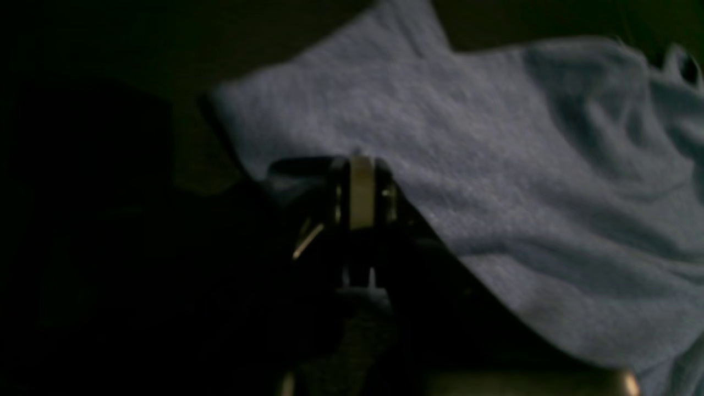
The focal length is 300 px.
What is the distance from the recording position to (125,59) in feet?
0.36

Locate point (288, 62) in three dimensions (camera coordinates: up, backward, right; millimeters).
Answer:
(62, -133, -31)

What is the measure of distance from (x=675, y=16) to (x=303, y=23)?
415mm

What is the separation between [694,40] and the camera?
0.32 metres

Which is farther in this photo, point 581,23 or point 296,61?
point 581,23

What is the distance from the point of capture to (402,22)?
160mm

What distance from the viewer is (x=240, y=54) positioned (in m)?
0.13

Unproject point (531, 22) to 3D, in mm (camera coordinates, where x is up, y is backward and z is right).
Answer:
(125, -207, 121)

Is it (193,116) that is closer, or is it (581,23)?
(193,116)

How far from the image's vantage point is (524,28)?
20.3cm

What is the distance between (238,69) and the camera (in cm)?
12.5

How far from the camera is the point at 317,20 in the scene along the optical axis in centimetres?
14.4

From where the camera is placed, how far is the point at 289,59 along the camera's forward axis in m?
0.13

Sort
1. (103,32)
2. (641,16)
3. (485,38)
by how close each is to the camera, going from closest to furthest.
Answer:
(103,32) → (485,38) → (641,16)

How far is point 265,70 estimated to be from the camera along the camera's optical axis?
12.8cm

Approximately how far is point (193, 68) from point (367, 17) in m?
0.09

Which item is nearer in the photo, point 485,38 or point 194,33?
point 194,33

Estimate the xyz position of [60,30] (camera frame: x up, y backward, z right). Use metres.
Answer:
(0.060, -0.103, -0.105)

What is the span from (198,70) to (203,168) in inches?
1.59

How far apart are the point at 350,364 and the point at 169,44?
149 mm

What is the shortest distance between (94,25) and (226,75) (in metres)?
0.05

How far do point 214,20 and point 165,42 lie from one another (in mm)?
22

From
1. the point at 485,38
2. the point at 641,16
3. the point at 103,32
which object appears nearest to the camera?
the point at 103,32
